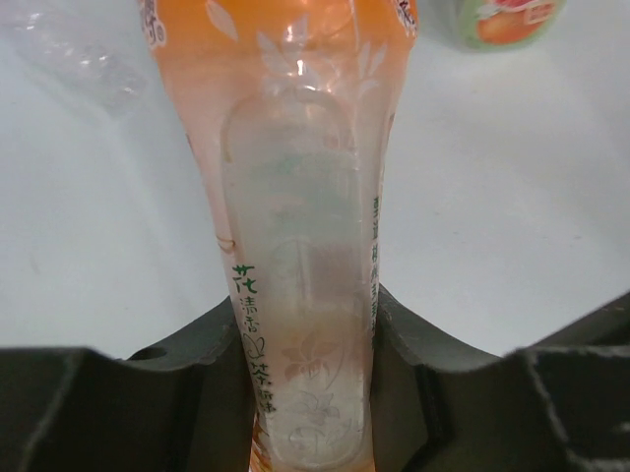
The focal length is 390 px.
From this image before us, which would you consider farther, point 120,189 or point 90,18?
point 90,18

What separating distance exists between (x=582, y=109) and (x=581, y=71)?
0.035m

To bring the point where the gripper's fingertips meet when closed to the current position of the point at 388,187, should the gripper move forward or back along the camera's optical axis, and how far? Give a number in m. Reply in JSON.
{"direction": "forward", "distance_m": 0.202}

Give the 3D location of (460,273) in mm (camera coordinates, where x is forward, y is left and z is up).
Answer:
(332, -123, -30)

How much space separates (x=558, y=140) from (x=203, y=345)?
0.355m

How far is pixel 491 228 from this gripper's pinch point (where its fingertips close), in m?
0.238

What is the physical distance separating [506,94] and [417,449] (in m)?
0.352

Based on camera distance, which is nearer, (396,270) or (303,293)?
(303,293)

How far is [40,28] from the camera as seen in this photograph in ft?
1.467

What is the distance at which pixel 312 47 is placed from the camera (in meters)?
0.068

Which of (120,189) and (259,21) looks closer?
(259,21)

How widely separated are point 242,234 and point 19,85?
1.724 feet

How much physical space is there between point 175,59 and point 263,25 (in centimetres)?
1.8

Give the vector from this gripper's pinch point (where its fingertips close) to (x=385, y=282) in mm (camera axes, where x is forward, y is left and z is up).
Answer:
(194, -62, -21)

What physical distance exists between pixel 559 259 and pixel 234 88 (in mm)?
333

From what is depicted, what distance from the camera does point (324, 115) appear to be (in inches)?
2.82

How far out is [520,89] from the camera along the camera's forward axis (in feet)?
1.109

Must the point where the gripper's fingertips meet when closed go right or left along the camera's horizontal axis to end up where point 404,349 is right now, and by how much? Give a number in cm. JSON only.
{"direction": "right", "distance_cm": 1.9}

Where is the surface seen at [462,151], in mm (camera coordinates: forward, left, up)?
(342, -128, 78)

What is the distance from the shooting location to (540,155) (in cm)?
32.9

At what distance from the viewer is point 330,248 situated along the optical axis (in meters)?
0.084

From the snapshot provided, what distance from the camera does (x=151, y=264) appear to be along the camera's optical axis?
38.9cm

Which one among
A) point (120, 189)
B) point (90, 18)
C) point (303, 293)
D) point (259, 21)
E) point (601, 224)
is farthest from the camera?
point (90, 18)

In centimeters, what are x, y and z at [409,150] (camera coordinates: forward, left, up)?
(35.1, -8.4, 8.1)

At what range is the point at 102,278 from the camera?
1.305ft

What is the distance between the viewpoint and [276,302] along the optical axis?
0.088 meters

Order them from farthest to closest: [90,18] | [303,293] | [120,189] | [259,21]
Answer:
[90,18] > [120,189] > [303,293] > [259,21]
